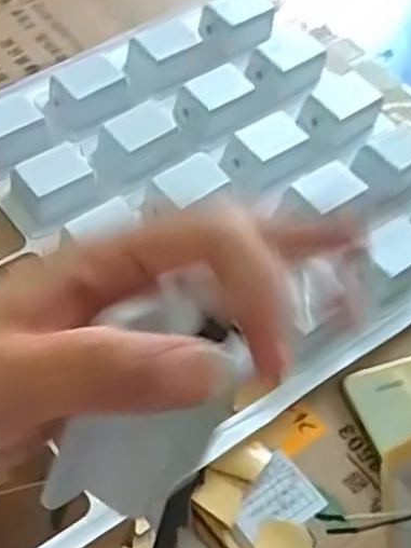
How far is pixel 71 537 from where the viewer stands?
0.40m

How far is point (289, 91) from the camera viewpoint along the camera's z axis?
665 mm

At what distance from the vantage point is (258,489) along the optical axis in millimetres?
450

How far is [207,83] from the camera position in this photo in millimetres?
631

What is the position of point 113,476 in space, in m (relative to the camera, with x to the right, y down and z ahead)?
(-0.029, 0.064, 0.210)

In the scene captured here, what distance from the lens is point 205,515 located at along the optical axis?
0.43 m

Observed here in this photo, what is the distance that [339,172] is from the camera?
1.933 ft

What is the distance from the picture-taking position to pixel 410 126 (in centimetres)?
62.6

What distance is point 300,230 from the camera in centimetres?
56.2

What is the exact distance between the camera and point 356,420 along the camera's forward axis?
49.4 cm

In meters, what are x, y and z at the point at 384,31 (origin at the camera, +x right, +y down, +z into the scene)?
(0.405, -0.546, 1.887)

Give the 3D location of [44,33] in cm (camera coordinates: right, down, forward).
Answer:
(-15.3, -21.5, 67.9)
